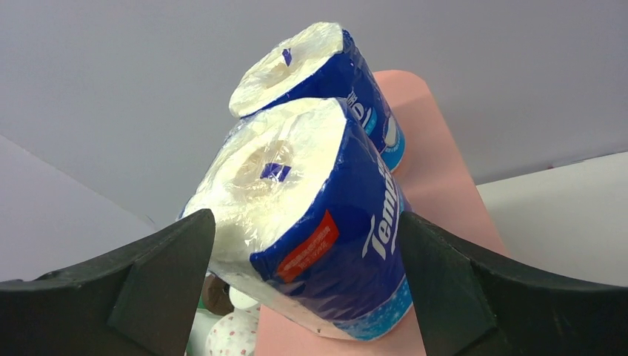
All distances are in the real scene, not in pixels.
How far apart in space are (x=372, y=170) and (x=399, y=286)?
66 millimetres

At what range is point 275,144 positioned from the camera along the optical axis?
163 millimetres

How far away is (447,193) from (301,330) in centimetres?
13.9

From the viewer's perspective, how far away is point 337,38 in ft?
0.72

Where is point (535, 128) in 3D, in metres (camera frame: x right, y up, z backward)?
(0.368, 0.080, -0.522)

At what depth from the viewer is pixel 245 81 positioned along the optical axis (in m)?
0.25

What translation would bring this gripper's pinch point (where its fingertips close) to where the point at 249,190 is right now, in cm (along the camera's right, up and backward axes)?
(-2.6, 1.2, -0.1)

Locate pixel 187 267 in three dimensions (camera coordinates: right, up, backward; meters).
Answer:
(-0.045, -0.033, -0.116)

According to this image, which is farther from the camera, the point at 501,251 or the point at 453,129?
the point at 453,129

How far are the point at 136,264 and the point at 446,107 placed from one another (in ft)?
1.73

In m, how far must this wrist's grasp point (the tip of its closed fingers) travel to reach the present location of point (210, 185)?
0.06

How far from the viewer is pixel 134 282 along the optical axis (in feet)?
0.27

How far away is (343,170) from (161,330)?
0.276 feet

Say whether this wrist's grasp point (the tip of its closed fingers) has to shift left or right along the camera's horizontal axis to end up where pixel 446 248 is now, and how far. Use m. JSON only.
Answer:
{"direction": "right", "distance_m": 0.044}

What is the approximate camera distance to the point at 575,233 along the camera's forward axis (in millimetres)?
487

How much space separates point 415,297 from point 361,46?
0.41 m

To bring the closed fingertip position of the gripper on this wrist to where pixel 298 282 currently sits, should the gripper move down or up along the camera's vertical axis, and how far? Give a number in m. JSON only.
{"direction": "down", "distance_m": 0.025}

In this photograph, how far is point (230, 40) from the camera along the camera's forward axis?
48.4 cm

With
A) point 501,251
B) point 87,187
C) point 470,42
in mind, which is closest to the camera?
point 501,251

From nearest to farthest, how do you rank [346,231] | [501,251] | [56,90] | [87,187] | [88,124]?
[346,231], [501,251], [56,90], [88,124], [87,187]

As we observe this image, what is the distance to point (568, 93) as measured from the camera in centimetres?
47.0

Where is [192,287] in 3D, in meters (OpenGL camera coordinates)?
(-0.045, -0.041, -0.121)

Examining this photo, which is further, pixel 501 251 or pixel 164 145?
pixel 164 145

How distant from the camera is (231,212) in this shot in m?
0.15

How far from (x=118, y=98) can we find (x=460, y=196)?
0.63m

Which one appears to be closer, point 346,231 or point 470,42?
point 346,231

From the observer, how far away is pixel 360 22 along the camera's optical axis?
436mm
